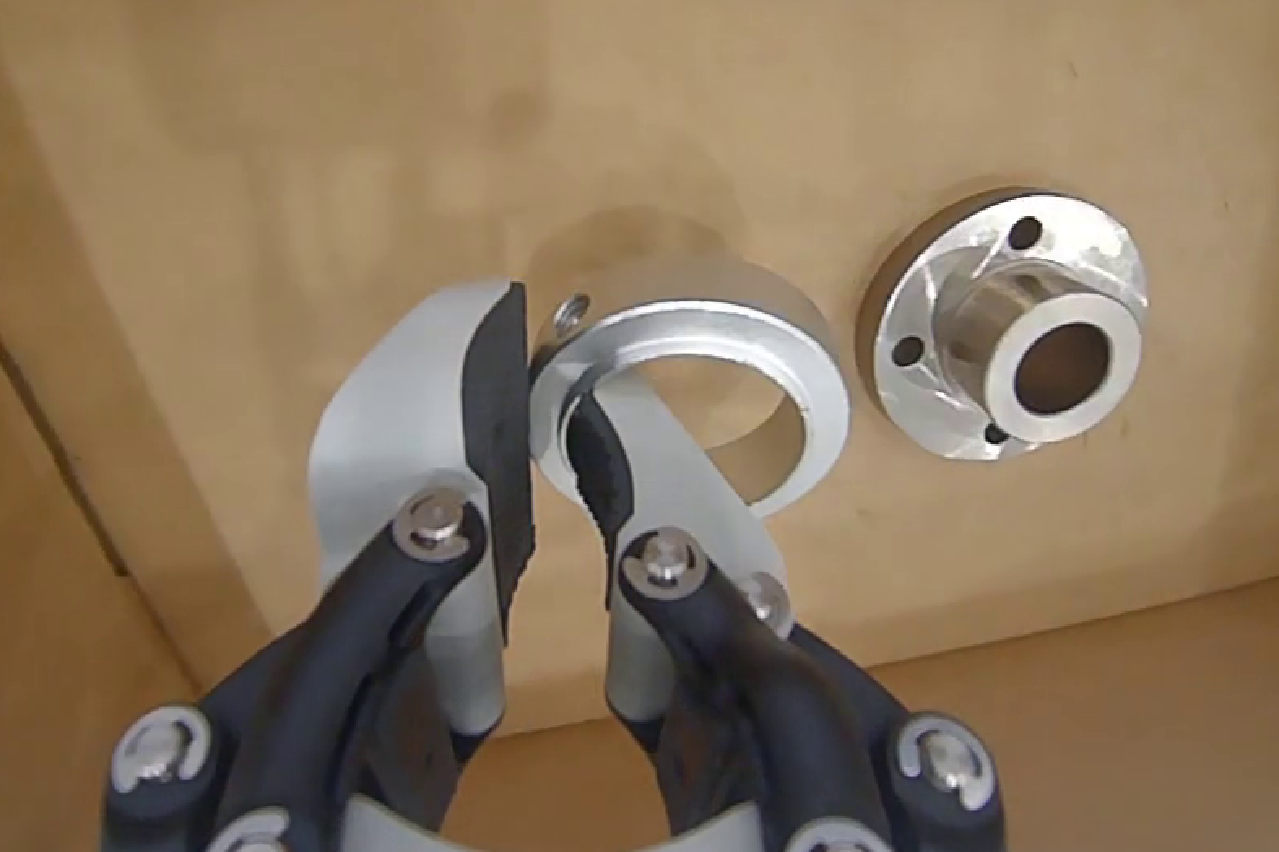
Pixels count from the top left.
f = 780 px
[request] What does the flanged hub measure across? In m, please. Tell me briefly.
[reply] Approximately 0.06 m.
